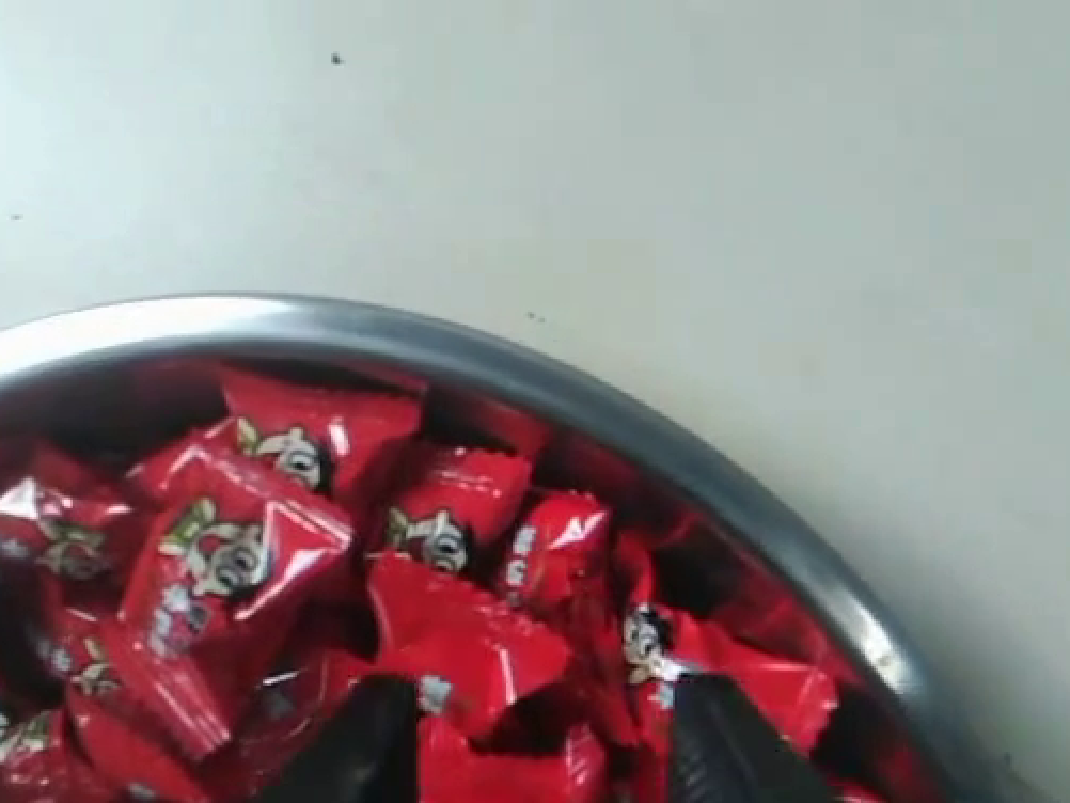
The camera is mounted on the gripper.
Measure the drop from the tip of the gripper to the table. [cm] 6.1 centimeters.
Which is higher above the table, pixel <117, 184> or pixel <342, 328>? Pixel <342, 328>.
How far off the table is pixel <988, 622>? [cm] 0.0 centimeters.
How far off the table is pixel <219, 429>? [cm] 2.0 centimeters.
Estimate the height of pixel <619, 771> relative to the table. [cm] 1.6 centimeters.
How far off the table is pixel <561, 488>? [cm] 1.5 centimeters.
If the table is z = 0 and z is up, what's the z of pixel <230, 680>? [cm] 3.2 centimeters.
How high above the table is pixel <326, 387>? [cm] 2.7 centimeters.
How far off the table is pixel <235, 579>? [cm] 3.4 centimeters.
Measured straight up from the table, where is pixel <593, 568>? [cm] 1.7 centimeters.
